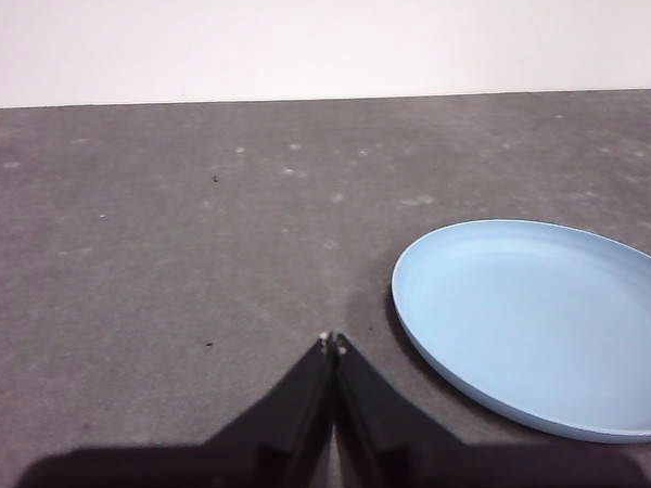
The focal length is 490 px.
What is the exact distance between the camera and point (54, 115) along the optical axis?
0.674 metres

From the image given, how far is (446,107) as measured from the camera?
0.737 meters

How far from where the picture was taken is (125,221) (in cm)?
42.9

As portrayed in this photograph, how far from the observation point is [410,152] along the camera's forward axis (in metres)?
0.584

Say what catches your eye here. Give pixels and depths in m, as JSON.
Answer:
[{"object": "plate", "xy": [546, 321], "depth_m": 0.317}]

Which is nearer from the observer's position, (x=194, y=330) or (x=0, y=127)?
(x=194, y=330)

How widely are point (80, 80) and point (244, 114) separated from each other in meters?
0.234

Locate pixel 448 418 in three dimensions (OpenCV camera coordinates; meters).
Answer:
(0.065, 0.091, 0.257)

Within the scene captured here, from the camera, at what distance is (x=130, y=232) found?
1.354 ft

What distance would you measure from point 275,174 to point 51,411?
32.4cm

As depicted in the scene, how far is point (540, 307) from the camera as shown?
329mm

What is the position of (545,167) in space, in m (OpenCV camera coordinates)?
(0.246, -0.086, 0.552)

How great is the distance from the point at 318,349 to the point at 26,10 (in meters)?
0.732

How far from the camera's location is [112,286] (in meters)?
0.348

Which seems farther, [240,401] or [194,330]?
[194,330]

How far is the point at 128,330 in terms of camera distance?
0.311 meters

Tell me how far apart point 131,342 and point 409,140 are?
0.429 metres

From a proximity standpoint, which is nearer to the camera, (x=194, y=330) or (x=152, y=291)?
(x=194, y=330)
